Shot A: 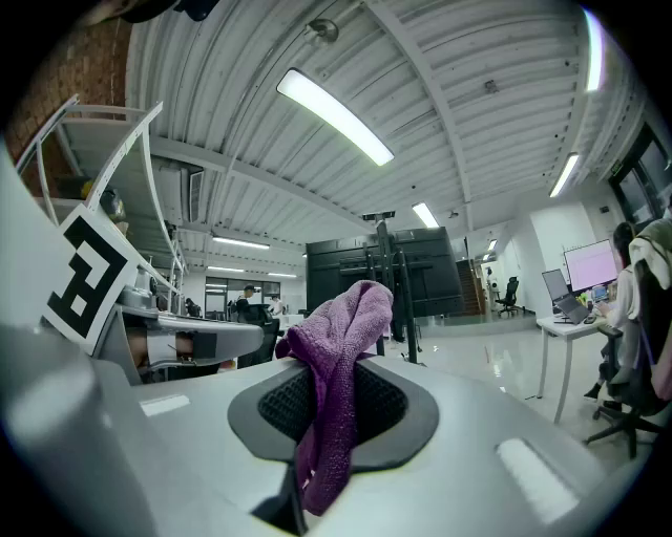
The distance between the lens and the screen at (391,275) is 1.04 m.
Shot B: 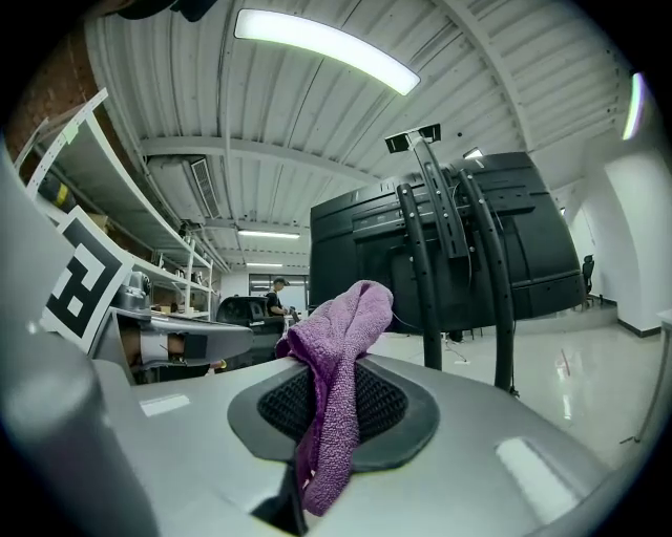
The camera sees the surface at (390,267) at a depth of 0.56 m.
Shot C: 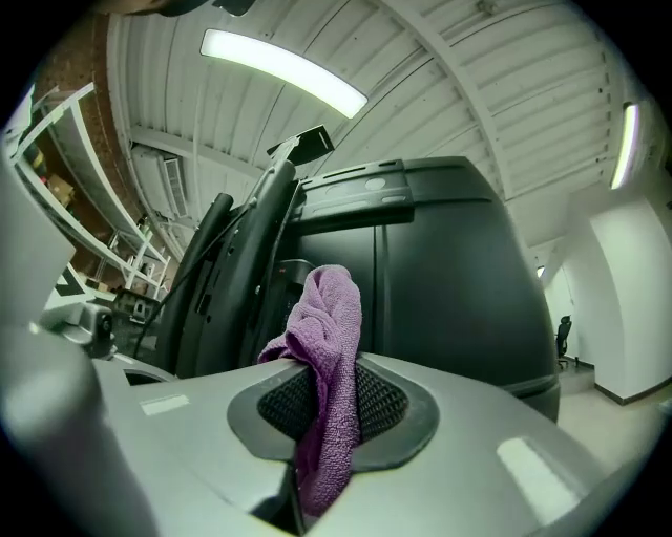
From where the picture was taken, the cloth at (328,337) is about 0.10 m away.
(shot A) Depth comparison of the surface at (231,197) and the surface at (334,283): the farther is the surface at (231,197).
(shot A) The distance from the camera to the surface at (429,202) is 2.66 m.
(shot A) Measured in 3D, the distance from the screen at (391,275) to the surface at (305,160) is 1.76 m.
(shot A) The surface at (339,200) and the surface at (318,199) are 0.41 m apart.
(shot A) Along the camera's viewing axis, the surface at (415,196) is 2.50 m out.
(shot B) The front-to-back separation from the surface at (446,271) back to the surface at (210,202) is 1.49 m.
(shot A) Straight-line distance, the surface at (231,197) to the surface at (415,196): 3.15 m.
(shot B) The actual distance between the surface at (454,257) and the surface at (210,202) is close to 2.89 m.
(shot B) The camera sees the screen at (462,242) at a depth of 0.40 m.
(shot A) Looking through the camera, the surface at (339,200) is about 2.64 m away.
